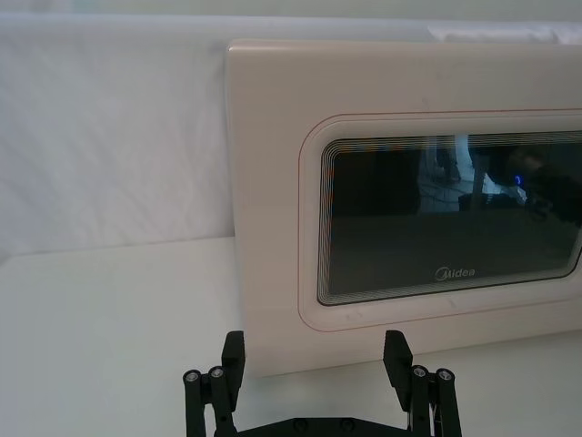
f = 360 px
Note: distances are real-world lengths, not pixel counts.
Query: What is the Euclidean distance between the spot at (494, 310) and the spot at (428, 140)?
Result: 16.8 centimeters
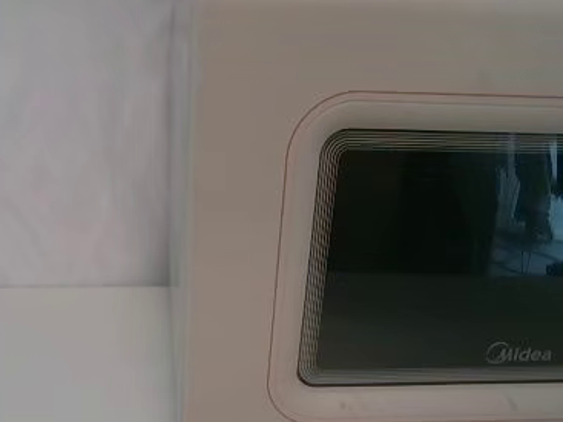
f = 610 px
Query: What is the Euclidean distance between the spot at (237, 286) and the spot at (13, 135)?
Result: 33.2 centimeters
